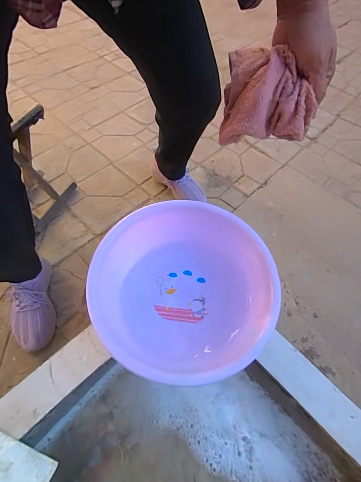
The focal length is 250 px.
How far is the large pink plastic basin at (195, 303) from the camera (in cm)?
50.6
